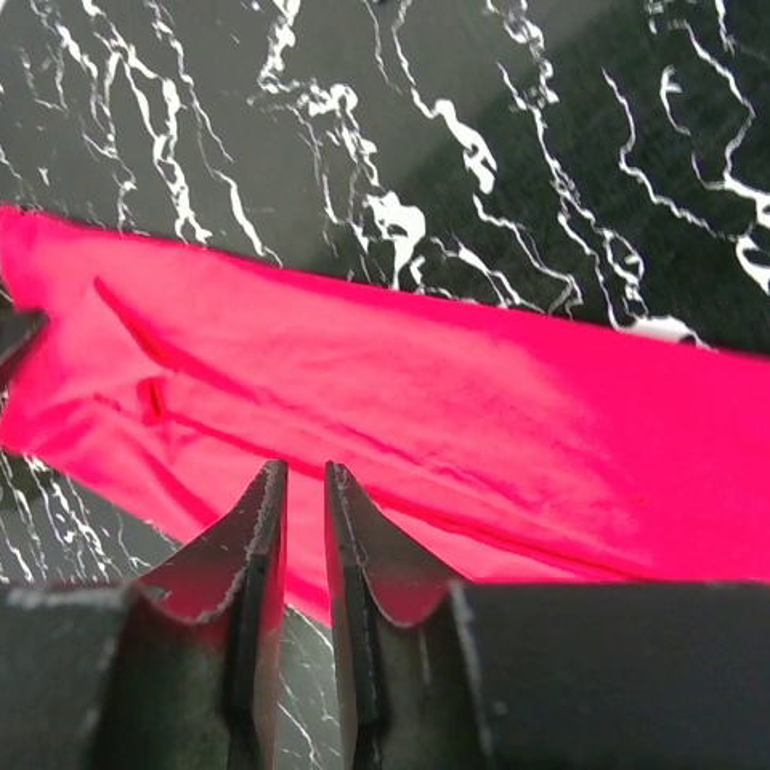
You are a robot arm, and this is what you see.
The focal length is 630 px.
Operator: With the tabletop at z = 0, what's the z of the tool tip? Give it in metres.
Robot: 0.204 meters
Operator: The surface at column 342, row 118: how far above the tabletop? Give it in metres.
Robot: 0.000 meters
